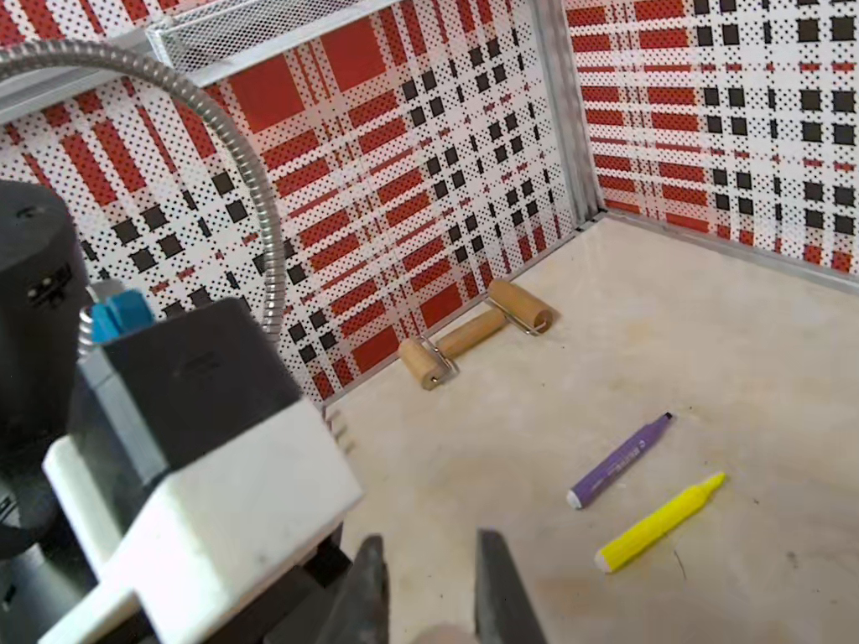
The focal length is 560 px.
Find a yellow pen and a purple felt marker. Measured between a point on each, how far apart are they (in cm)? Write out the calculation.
Yellow pen: pixel (654, 527), depth ~ 42.8 cm
Purple felt marker: pixel (642, 439), depth ~ 49.4 cm
Difference in the image plane ~ 4.5 cm
Depth difference = 49.4 - 42.8 = 6.6 cm
Total distance = sqrt(difference in the image plane**2 + depth difference**2) = sqrt(4.5**2 + 6.6**2) = 8.0 cm
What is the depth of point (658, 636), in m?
0.38
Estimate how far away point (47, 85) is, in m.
0.51
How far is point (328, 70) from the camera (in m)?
0.66
